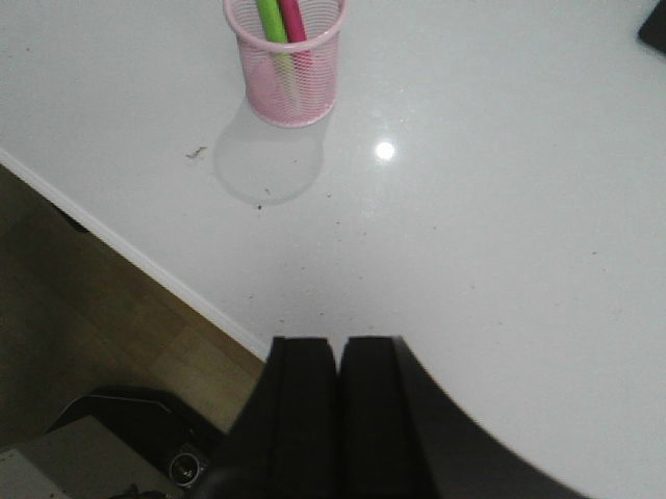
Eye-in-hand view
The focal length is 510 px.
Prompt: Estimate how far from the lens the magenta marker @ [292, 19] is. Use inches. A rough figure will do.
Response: About 15 inches

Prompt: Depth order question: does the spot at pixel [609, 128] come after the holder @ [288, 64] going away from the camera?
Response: Yes

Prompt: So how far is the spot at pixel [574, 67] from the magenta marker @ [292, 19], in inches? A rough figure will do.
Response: About 11 inches

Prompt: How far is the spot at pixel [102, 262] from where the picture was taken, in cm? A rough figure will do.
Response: About 119 centimeters

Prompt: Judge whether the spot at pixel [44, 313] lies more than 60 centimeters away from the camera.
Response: Yes

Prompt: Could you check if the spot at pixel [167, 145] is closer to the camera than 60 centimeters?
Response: Yes

